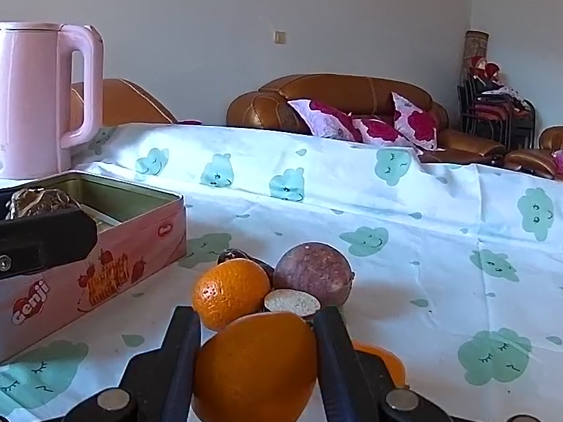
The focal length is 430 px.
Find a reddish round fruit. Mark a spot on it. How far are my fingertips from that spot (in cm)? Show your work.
Where the fingertips would meet: at (256, 325), depth ≈ 12.9 cm
Reddish round fruit: at (318, 270), depth ≈ 24.9 cm
Forward = object depth - fingertip depth = 24.9 - 12.9 = 12.0 cm
Right of the fingertips ≈ 3.8 cm
Down from the fingertips ≈ 0.0 cm
Straight-line distance = sqrt(forward^2 + right^2 + down^2) = sqrt(12.0^2 + 3.8^2 + 0.0^2) = 12.6 cm
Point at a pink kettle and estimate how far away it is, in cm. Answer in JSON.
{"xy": [30, 139], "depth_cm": 51.4}
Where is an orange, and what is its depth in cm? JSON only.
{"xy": [256, 370], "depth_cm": 10.0}
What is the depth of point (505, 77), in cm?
368.2
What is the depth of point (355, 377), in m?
0.09
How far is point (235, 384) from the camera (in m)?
0.10
